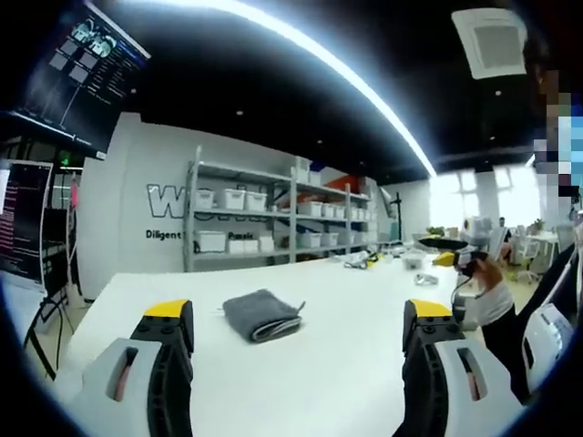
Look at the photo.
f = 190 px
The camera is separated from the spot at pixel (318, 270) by 122 centimeters.
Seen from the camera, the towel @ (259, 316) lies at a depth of 43 centimeters.
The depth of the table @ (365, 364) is 28 centimeters.
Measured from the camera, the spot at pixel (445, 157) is 380 centimeters away.
